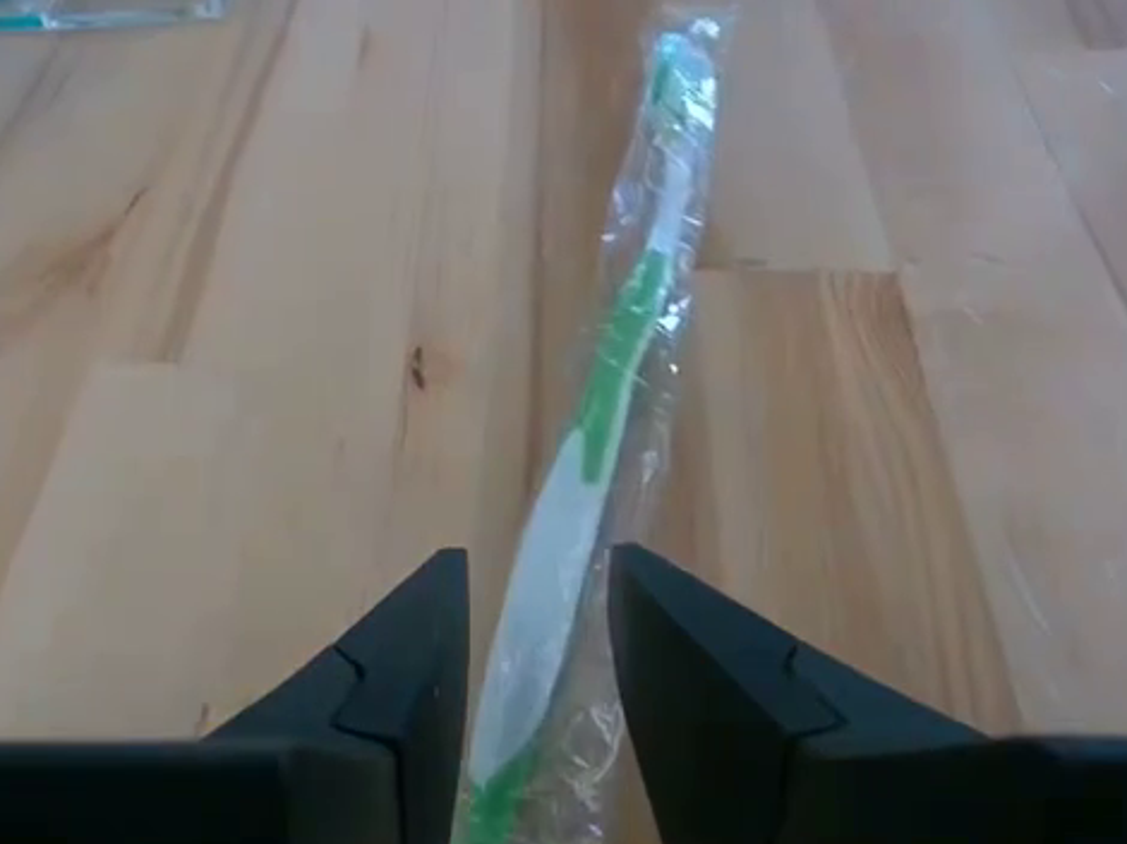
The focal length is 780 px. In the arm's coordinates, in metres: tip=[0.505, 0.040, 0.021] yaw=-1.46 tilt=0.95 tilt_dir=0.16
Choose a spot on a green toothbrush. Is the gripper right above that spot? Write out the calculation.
Green toothbrush: pixel (557, 547)
Where the gripper would land: (548, 630)
Error right in the picture ≈ 0.003 m
Error up in the picture ≈ 0.015 m
Picture right, in the arm's axes = (cos(yaw), sin(yaw)) = (cos(-1.46), sin(-1.46)) = (0.111, -0.994)
Picture up, in the arm's axes = (-sin(yaw), cos(yaw)) = (0.994, 0.111)
Move = error right × picture right + error up × picture up = 0.003 × (0.111, -0.994) + 0.015 × (0.994, 0.111) = (0.015, -0.001) m
Goal = tip + move = (0.505, 0.040) + (0.015, -0.001) = (0.520, 0.039) m
Distance to move = √(0.015² + (-0.001)²) = 0.015 m
Lined up (within 0.02 m)? 0.015 < 0.02, so yes
